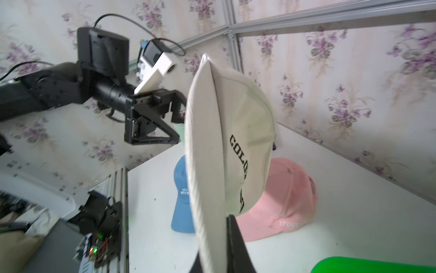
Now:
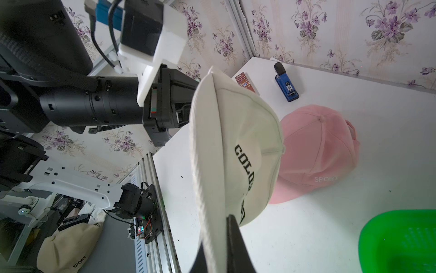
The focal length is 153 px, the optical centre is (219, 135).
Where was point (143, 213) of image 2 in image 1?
[102, 232]
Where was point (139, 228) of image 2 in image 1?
[92, 249]
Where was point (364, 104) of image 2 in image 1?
[323, 167]
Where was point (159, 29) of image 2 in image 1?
moved
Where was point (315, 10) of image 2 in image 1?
[295, 87]
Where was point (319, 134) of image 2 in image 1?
[287, 183]
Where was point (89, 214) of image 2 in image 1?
[30, 224]
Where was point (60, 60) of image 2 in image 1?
moved
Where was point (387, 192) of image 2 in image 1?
[335, 245]
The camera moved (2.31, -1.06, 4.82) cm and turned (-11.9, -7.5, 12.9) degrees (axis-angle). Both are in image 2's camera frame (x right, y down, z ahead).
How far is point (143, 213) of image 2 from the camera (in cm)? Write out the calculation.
Same point in image 1: (102, 232)
Lens distortion: small, but non-square pixels can throw off triangulation
Estimated depth ≈ 52.3 cm
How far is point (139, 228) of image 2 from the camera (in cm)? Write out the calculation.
Same point in image 1: (92, 249)
Lens distortion: small, but non-square pixels can throw off triangulation
Estimated depth ≈ 53.2 cm
